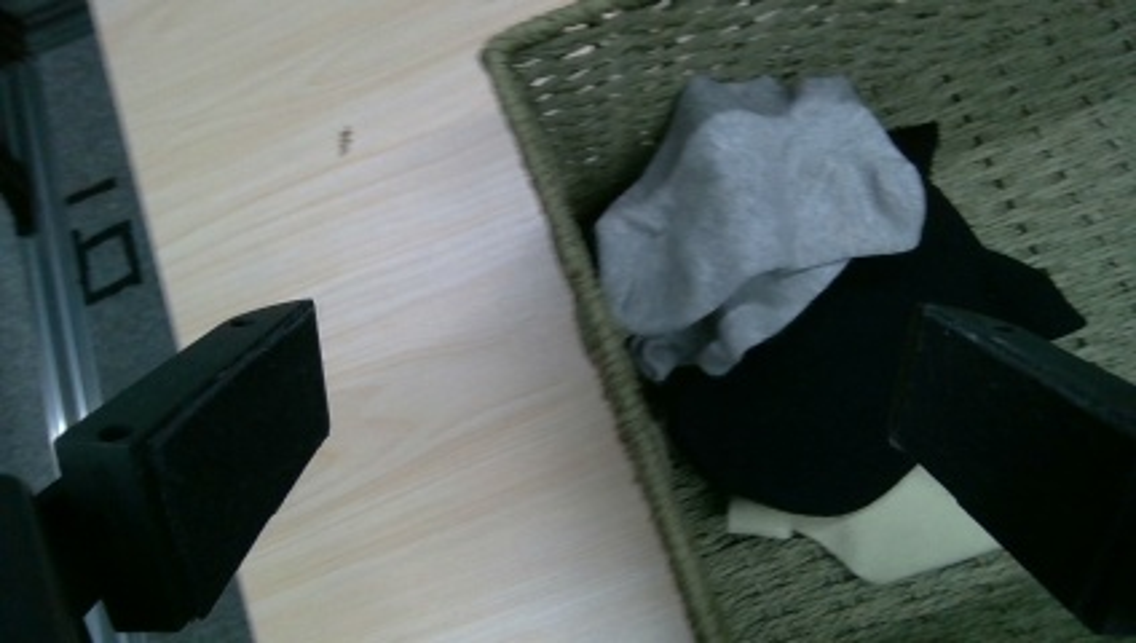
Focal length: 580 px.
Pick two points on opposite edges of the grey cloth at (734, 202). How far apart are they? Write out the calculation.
Physical span ≈ 8.3 cm
Edges: (675, 112), (805, 308)
Span in pixels = √((805 − 675)² + (308 − 112)²) = 235 px
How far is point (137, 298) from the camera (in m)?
1.004
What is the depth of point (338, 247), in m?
0.283
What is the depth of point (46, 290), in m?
1.024
